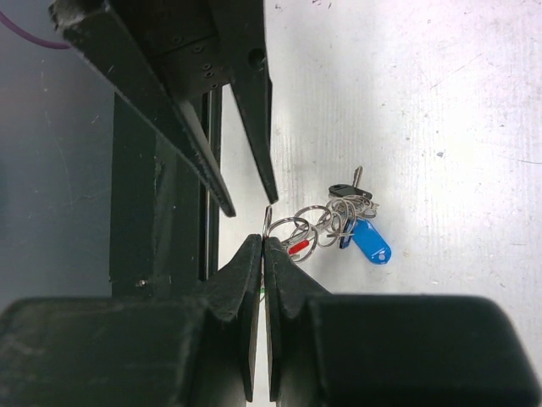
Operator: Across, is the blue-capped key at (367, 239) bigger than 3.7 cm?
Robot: No
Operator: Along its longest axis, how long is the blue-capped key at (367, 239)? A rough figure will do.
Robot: ~4 cm
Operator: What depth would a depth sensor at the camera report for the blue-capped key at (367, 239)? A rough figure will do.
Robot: ~30 cm
